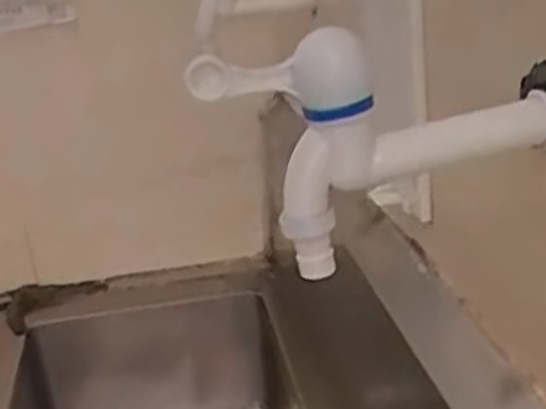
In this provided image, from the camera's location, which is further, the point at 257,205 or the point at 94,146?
the point at 94,146

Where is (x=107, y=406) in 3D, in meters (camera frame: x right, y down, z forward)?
(-0.224, 0.274, 1.132)

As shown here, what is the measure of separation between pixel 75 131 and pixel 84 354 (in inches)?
23.74

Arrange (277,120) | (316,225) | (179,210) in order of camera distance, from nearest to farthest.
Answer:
(316,225), (277,120), (179,210)

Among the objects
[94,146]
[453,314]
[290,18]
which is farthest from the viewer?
[94,146]

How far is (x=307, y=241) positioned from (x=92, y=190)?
131.7 centimetres

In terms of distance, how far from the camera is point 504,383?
41.4cm

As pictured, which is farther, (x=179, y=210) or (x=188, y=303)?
(x=179, y=210)

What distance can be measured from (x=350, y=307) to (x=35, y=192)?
87.7cm

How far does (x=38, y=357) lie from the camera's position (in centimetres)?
113.7

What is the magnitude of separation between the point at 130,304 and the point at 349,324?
0.965 ft

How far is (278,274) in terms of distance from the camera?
1143 mm

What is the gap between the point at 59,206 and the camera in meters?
1.668

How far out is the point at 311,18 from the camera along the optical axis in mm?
882

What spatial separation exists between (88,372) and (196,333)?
0.507 feet

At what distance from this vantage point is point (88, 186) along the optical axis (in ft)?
5.297

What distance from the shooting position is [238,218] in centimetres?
128.9

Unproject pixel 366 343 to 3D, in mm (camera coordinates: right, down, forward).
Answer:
(119, 177, 1047)

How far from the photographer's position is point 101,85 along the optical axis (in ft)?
5.147

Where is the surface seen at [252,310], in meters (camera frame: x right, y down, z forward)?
(-0.027, 0.144, 1.131)

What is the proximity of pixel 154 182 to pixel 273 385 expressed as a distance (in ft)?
1.657

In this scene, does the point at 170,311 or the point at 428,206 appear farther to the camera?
the point at 170,311

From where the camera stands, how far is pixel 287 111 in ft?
3.513
